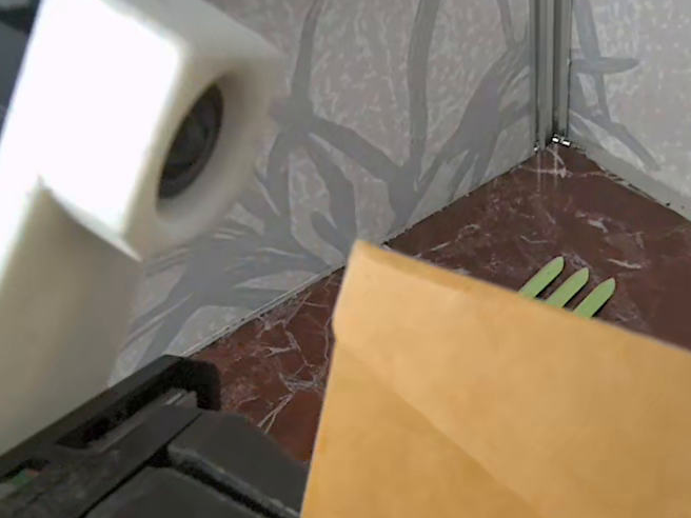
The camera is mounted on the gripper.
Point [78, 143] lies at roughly 98 millimeters from the camera.
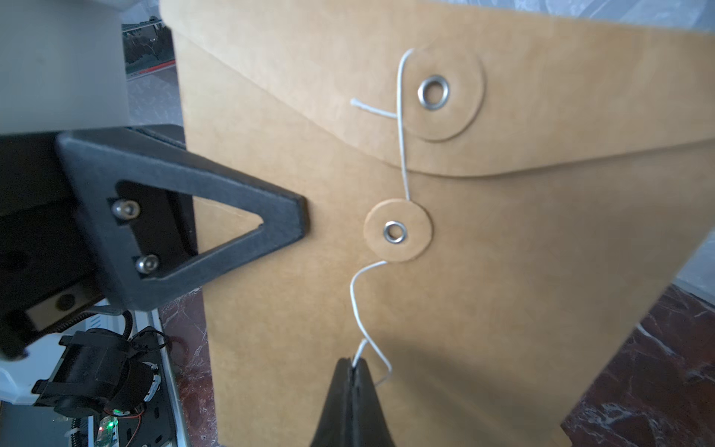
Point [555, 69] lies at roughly 64 millimeters from the camera.
